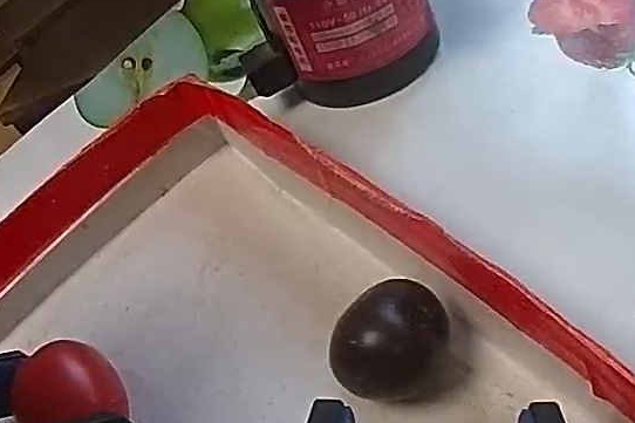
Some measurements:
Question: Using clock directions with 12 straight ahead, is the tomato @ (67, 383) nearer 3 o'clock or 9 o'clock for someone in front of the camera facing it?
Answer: 3 o'clock

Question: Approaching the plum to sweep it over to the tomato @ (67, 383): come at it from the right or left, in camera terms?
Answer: right

